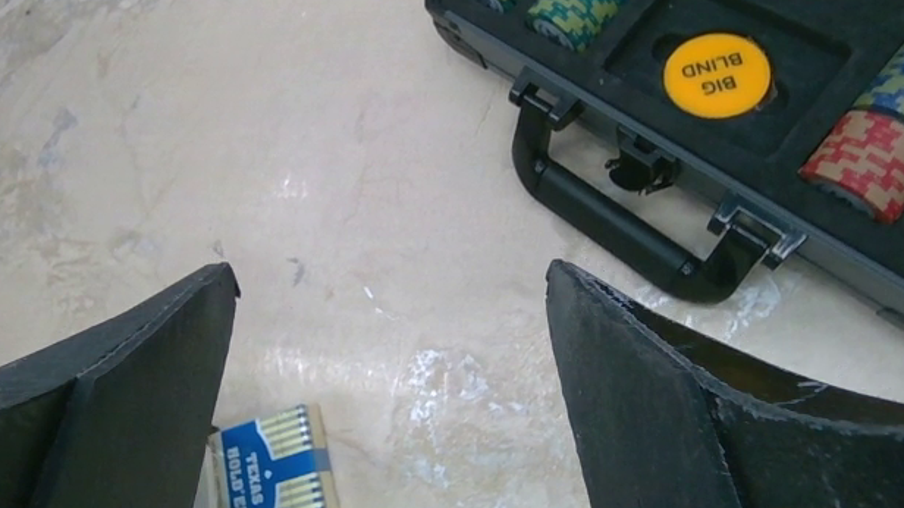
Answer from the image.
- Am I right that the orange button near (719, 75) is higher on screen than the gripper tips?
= yes
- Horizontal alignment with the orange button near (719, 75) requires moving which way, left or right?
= right
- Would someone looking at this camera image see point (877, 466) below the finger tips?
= yes
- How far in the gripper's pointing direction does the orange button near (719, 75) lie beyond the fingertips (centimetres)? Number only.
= 17.9
